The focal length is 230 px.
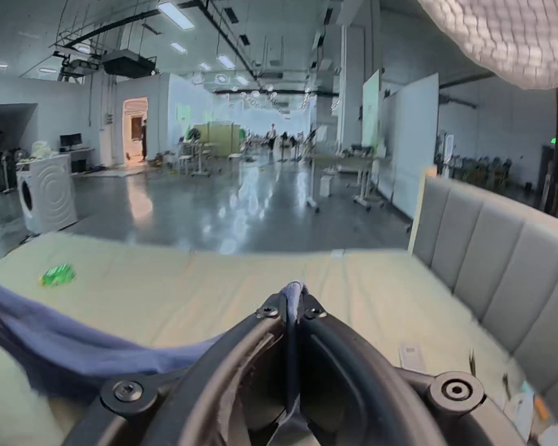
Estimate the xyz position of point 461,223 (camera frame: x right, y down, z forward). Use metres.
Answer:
(0.577, 0.015, 0.585)

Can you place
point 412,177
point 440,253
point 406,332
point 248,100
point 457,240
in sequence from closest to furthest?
point 406,332 → point 457,240 → point 440,253 → point 412,177 → point 248,100

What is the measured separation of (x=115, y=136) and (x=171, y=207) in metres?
5.621

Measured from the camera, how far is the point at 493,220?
0.439 meters

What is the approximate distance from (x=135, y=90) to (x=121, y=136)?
1.539 meters

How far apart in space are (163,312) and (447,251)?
92.2cm

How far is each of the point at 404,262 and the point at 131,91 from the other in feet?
26.836

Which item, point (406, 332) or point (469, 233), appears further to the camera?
point (469, 233)

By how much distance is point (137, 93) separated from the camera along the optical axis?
5.579 meters

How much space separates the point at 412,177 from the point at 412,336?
2.639m

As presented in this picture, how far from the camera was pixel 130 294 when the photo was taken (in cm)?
62.7

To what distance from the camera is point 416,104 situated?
7.410ft

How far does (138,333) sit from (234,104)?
6933 mm

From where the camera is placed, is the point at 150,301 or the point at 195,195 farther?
the point at 195,195

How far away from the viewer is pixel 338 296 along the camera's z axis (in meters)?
0.626

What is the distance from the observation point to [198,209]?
2.716 metres

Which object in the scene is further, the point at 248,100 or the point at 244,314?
the point at 248,100

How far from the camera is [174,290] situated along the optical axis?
2.185 ft

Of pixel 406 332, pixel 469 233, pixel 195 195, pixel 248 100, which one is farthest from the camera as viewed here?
pixel 248 100

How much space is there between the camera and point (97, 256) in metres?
0.813

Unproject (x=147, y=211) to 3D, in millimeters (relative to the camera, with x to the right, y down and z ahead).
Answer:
(-1702, -117, 2696)

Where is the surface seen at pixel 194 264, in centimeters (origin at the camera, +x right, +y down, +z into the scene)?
(-30.6, 15.5, 79.9)

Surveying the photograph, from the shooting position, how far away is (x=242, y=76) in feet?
20.282
